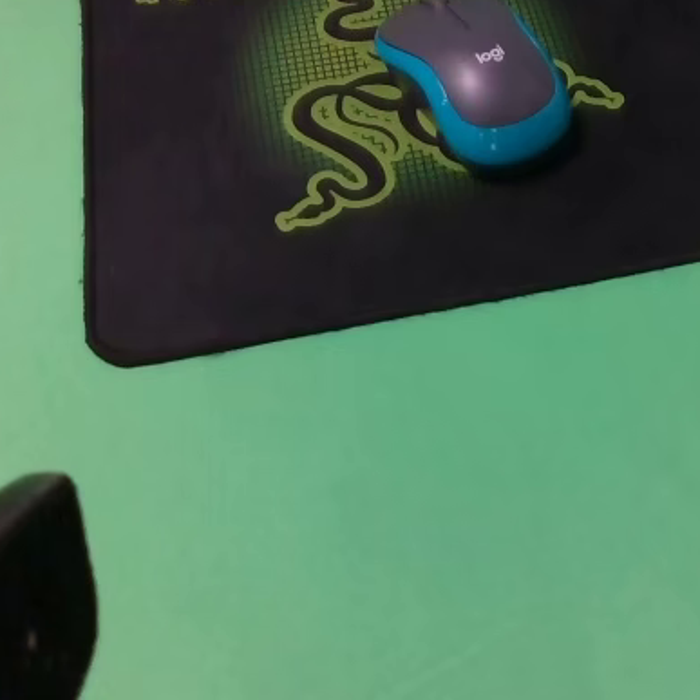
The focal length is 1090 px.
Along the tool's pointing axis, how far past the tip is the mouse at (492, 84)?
About 30.9 centimetres.

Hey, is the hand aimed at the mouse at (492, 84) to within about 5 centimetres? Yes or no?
Yes.

